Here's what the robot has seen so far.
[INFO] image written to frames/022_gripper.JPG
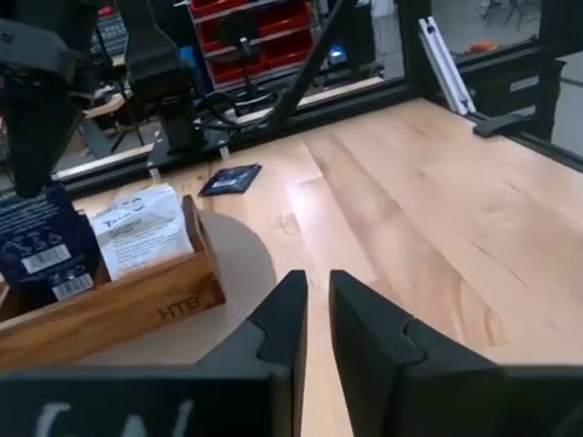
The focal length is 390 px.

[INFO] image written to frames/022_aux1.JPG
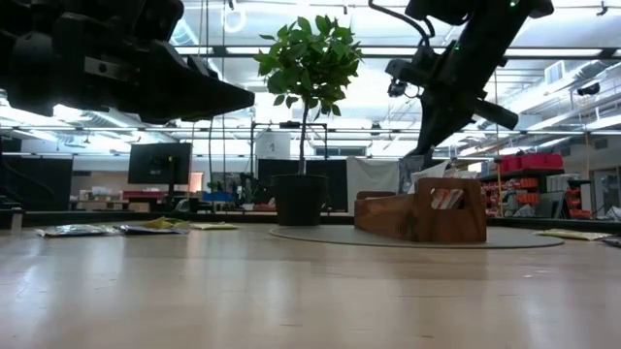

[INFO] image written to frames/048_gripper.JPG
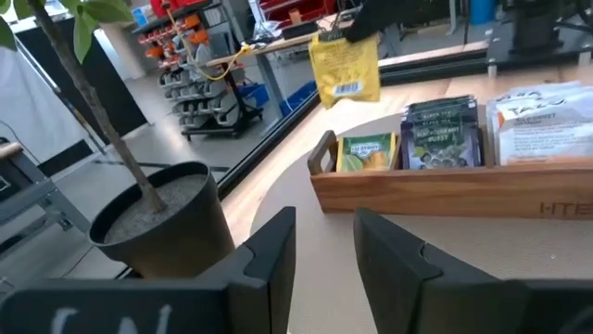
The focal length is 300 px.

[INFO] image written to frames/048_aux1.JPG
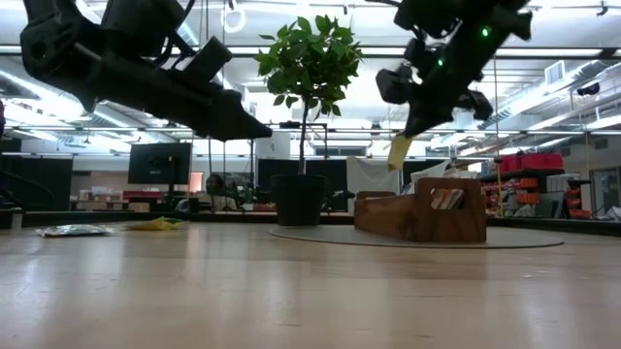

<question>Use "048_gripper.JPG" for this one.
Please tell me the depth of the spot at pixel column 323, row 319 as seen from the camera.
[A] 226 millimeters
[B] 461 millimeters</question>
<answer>A</answer>
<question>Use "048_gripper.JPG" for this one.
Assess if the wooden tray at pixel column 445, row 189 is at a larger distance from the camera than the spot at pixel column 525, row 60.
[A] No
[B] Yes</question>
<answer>A</answer>
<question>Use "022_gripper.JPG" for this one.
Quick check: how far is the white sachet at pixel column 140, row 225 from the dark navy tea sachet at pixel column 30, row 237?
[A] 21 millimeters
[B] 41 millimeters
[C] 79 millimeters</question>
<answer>C</answer>
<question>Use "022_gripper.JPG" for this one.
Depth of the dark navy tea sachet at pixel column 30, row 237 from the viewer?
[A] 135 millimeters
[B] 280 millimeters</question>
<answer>B</answer>
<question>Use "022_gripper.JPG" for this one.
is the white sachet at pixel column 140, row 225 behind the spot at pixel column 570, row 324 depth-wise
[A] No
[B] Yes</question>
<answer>B</answer>
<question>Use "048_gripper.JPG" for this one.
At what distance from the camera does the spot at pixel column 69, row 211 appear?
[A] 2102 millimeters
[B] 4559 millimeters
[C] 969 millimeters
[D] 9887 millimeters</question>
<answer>A</answer>
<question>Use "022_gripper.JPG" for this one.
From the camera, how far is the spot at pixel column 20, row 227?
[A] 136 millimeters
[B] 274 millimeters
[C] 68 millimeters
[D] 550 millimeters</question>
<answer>B</answer>
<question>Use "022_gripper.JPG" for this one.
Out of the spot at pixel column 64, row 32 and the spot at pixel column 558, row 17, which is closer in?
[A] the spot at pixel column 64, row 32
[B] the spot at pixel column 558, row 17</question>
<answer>A</answer>
